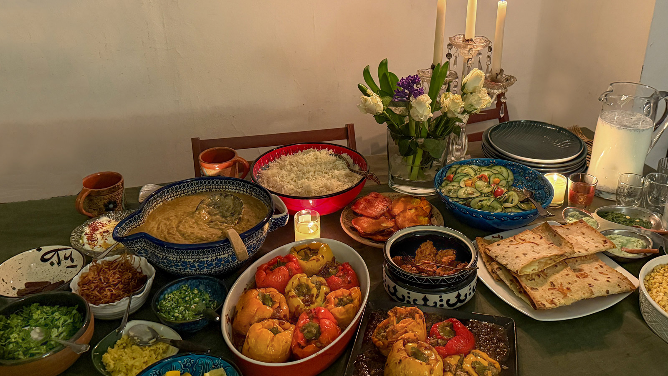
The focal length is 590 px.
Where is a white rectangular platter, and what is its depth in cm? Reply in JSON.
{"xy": [559, 310], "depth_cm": 114.9}
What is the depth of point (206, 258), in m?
1.149
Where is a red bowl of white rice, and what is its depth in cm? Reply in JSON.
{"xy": [311, 176], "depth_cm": 147.6}
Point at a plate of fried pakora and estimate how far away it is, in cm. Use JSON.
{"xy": [386, 216], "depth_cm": 138.4}
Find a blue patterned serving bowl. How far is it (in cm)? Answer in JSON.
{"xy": [200, 251], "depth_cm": 113.7}
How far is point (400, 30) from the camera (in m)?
2.109
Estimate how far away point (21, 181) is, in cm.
202.8
